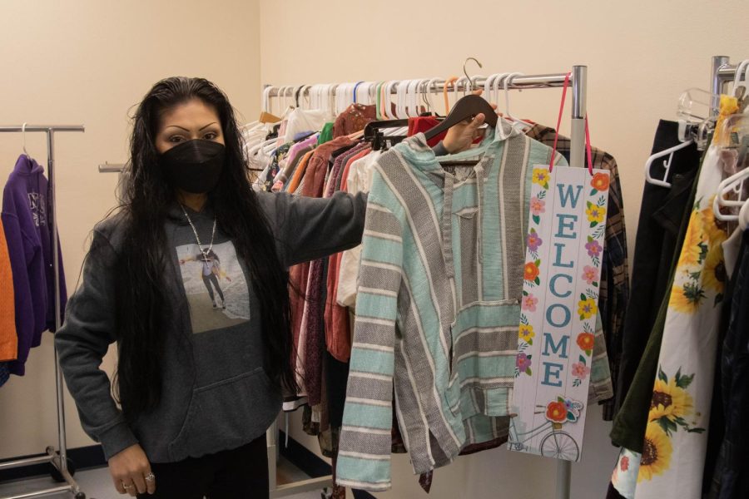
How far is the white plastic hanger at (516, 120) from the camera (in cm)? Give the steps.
Endpoints: (510, 73), (525, 133)
Physical size ≈ 14.7 cm
Size in pixels = √((525 − 510)² + (133 − 73)²) = 62 px
Focal length ≈ 760 px
Distance from the camera = focal length × physical size ÷ size in pixels = 760 × 14.7 ÷ 62 = 180.2 cm
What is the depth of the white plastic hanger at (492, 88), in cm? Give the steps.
Endpoints: (493, 74), (490, 102)
Physical size ≈ 6.7 cm
Size in pixels = √((493 − 490)² + (102 − 74)²) = 28 px
Distance from the camera = focal length × physical size ÷ size in pixels = 760 × 6.7 ÷ 28 = 181.9 cm
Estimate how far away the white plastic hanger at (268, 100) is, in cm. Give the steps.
Endpoints: (271, 84), (264, 111)
Physical size ≈ 10.3 cm
Size in pixels = √((271 − 264)² + (111 − 84)²) = 28 px
Distance from the camera = focal length × physical size ÷ size in pixels = 760 × 10.3 ÷ 28 = 279.6 cm
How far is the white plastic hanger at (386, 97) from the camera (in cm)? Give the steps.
Endpoints: (389, 81), (389, 118)
Physical size ≈ 11.0 cm
Size in pixels = 118 − 81 = 37 px
Distance from the camera = focal length × physical size ÷ size in pixels = 760 × 11.0 ÷ 37 = 225.9 cm
